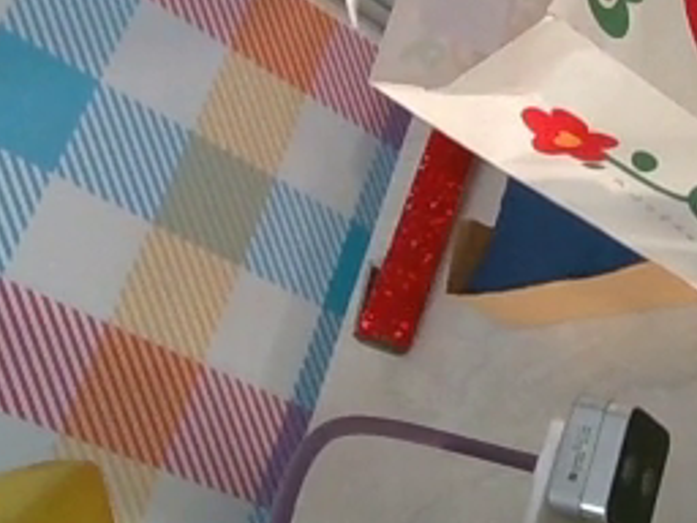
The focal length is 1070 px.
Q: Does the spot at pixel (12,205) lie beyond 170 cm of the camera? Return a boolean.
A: false
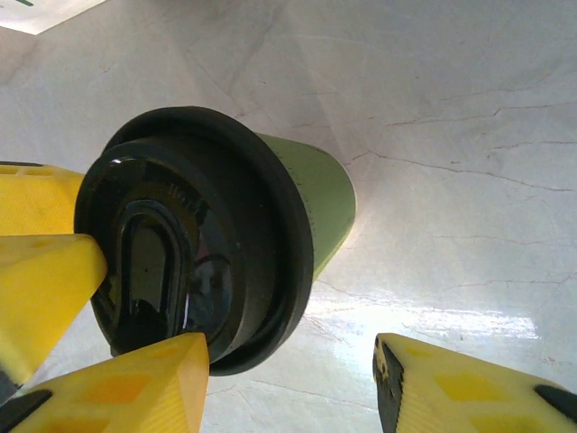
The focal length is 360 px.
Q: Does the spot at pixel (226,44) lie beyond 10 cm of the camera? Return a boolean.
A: true
